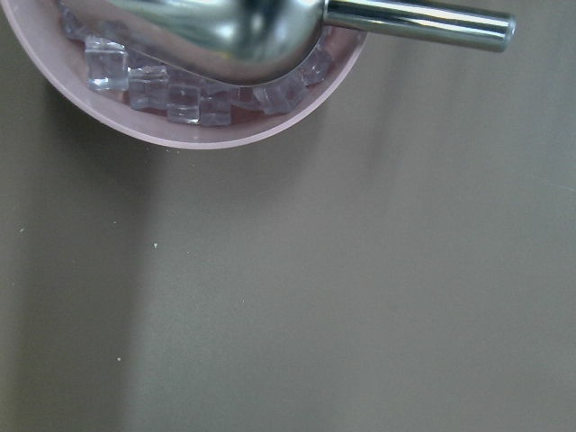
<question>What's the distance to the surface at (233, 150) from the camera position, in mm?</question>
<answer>Roughly 324 mm.</answer>
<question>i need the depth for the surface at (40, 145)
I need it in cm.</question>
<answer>Estimated at 30.6 cm.</answer>
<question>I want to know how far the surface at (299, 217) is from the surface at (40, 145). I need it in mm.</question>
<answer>~201 mm</answer>
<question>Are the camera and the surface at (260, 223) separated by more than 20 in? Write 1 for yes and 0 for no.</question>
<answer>0</answer>
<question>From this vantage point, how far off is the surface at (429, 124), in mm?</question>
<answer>339 mm from the camera.</answer>
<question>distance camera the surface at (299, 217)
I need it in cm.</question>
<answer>Close to 33.8 cm.</answer>
